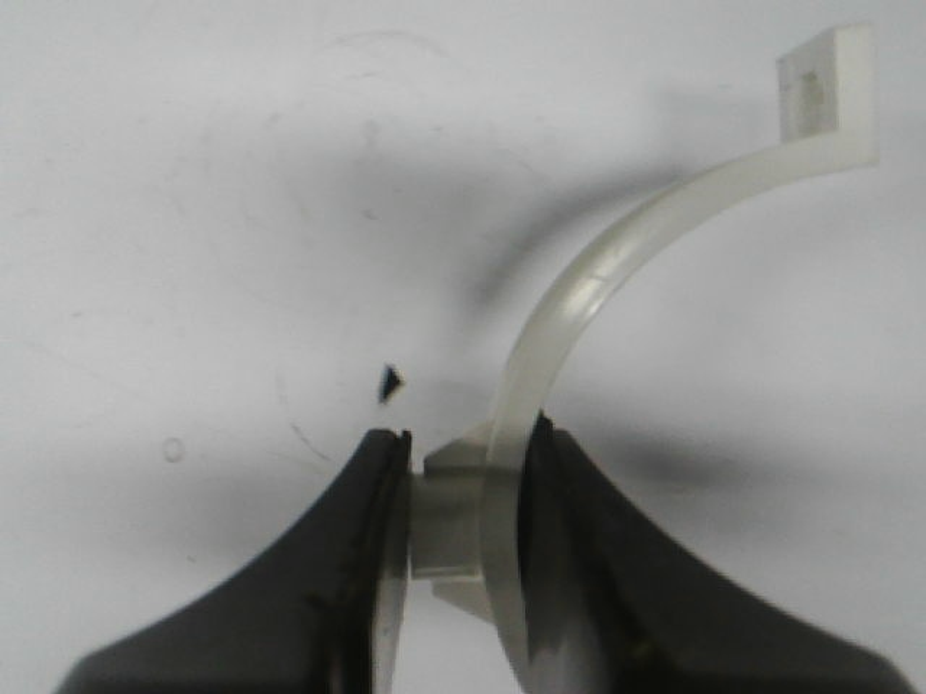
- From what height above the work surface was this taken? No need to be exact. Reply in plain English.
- The lens's height over the work surface is 0.16 meters.
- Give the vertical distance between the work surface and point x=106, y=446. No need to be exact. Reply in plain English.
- Point x=106, y=446 is 0.00 meters above the work surface.
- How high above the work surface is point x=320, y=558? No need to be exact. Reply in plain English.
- Measured up from the work surface, point x=320, y=558 is at 0.08 meters.
